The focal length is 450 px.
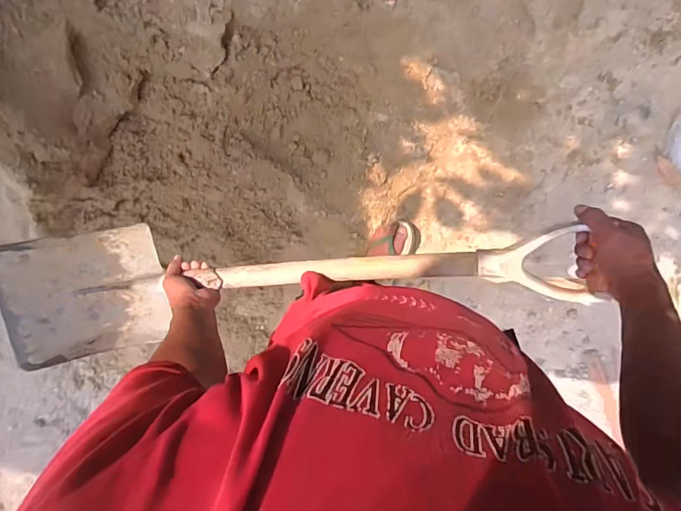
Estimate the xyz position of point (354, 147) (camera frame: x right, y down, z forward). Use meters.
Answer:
(0.039, -0.320, 1.332)

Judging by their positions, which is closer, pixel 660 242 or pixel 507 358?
pixel 507 358

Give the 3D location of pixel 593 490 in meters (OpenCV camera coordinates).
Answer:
(0.140, 0.131, 0.261)

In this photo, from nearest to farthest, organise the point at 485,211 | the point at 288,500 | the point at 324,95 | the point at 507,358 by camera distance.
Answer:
the point at 288,500 < the point at 507,358 < the point at 324,95 < the point at 485,211

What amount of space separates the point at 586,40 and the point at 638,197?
1.564ft

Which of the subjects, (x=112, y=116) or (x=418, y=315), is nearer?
(x=418, y=315)

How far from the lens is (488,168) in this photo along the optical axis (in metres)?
1.385

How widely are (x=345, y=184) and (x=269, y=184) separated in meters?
0.230

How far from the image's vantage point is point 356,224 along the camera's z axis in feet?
4.664

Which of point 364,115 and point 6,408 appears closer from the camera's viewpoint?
point 364,115

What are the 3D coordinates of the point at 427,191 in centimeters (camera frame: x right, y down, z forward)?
(26.4, -19.7, 140.7)

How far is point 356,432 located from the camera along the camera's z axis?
27.5cm

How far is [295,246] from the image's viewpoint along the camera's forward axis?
55.97 inches

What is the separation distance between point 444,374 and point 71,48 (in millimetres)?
1190

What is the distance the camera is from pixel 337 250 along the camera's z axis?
4.718 ft

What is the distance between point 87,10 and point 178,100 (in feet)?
0.914

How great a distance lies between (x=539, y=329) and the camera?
150.2 centimetres

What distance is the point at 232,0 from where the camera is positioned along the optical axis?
1.097 meters

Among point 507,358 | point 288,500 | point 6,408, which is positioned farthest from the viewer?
point 6,408

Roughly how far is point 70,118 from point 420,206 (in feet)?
3.301

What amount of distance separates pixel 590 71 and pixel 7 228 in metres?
1.751

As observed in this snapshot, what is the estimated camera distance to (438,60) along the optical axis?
1261 mm

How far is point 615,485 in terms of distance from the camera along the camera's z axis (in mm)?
272
